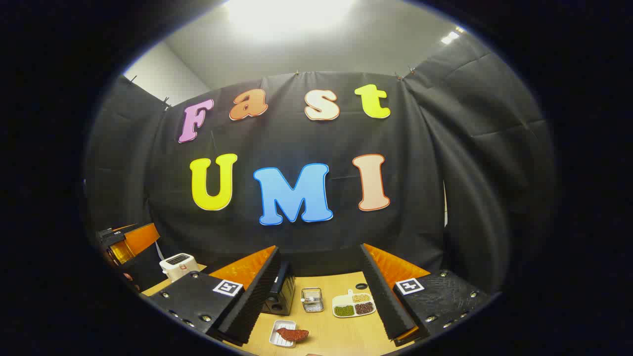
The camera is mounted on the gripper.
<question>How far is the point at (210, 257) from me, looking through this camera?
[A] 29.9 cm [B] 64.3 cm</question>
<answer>B</answer>
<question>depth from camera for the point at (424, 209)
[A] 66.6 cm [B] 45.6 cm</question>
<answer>A</answer>
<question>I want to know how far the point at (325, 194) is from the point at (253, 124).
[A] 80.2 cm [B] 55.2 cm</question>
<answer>B</answer>
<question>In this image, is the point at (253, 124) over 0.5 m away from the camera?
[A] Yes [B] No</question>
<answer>A</answer>
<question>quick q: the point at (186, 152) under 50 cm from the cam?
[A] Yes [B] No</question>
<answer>B</answer>
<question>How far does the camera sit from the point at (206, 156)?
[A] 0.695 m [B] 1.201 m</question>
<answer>A</answer>
